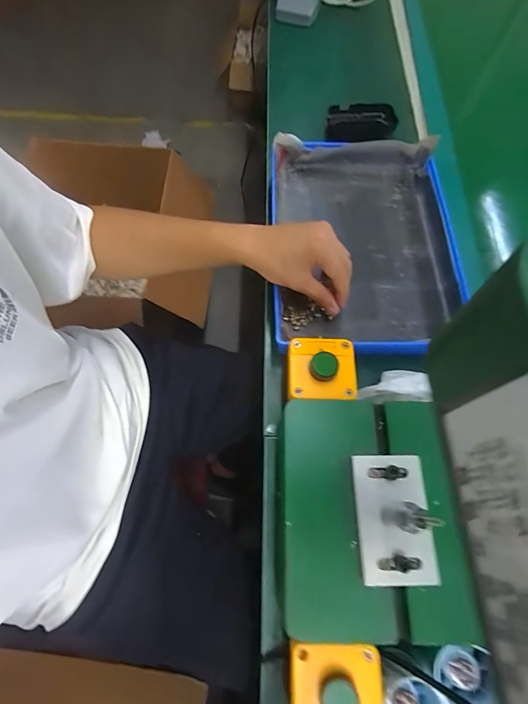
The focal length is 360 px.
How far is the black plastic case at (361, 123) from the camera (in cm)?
58.5
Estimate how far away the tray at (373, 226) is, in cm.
47.3
